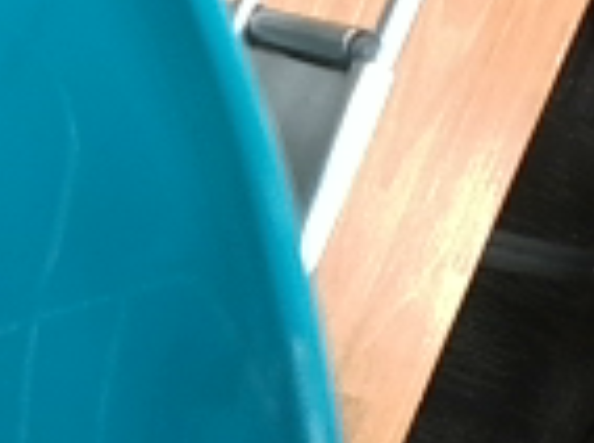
I'd like the distance from the camera to the spot at pixel 537,282. Report lengths in centimetres. Number only.

150.7

Looking at this photo, what's the depth of the spot at pixel 483,144? Report lengths in centimetres. Number only.

38.3

Calculate the distance from the spot at pixel 336,39 to the spot at pixel 483,144. Report lengths in centimetres. Number only.

19.1

Which is closest to the camera between the spot at pixel 478,348 and the spot at pixel 257,48?

spot at pixel 257,48

For this image, determine the depth of the spot at pixel 453,290. Report lengths in centimetres. Number only.

39.2

Give me the depth of the spot at pixel 516,382. Report lengths in centimetres. Number only.

152.9

Is the camera more than 46 cm away from the spot at pixel 336,39?

no

